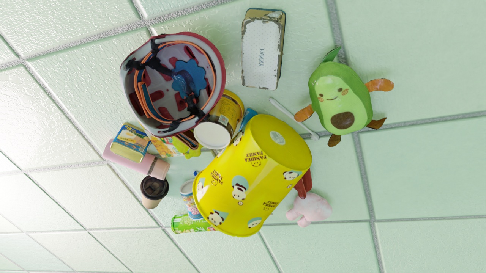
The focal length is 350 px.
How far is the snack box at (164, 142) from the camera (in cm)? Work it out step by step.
Edges: (145, 129), (183, 155)
Physical size parallel to the image plane ≈ 13.2 cm
Apparent size = √((183 − 145)² + (155 − 129)²) = 46 px
Distance = focal length × physical size ÷ apparent size = 350 × 13.2 ÷ 46 = 100.4 cm
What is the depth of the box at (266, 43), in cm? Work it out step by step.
Edges: (265, 8), (258, 88)
Physical size parallel to the image plane ≈ 17.3 cm
Apparent size = √((265 − 258)² + (88 − 8)²) = 80 px
Distance = focal length × physical size ÷ apparent size = 350 × 17.3 ÷ 80 = 75.7 cm
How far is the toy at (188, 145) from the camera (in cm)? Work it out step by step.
Edges: (183, 132), (198, 156)
Physical size parallel to the image plane ≈ 8.1 cm
Apparent size = √((198 − 183)² + (156 − 132)²) = 28 px
Distance = focal length × physical size ÷ apparent size = 350 × 8.1 ÷ 28 = 101.2 cm
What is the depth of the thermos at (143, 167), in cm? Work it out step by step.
Edges: (105, 147), (167, 172)
Physical size parallel to the image plane ≈ 21.2 cm
Apparent size = √((167 − 105)² + (172 − 147)²) = 67 px
Distance = focal length × physical size ÷ apparent size = 350 × 21.2 ÷ 67 = 110.7 cm
